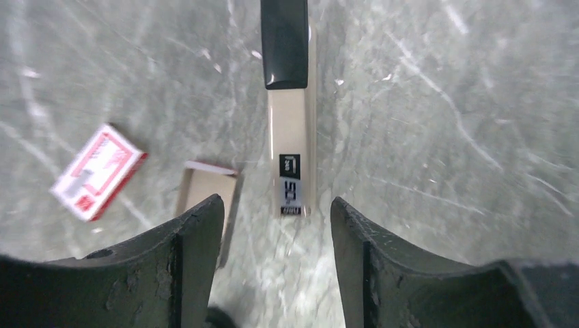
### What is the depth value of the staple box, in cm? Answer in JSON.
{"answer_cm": 22.4}

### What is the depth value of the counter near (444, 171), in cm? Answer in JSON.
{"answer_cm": 21.3}

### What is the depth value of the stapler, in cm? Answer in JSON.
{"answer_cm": 17.8}

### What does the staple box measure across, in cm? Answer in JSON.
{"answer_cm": 4.2}

